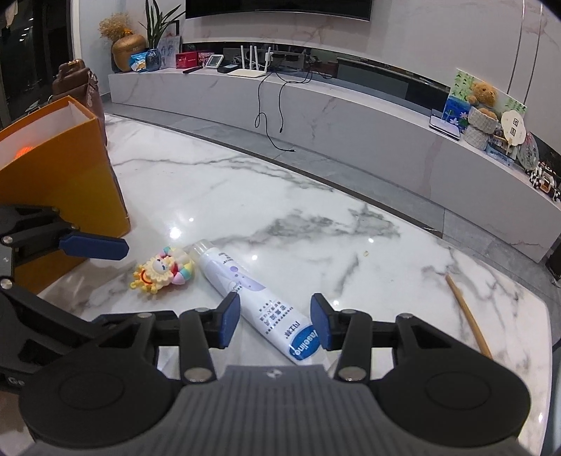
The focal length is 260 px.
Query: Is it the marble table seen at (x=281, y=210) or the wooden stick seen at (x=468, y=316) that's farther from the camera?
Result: marble table
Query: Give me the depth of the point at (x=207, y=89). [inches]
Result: 52.1
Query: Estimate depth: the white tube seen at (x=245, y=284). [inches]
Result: 7.0
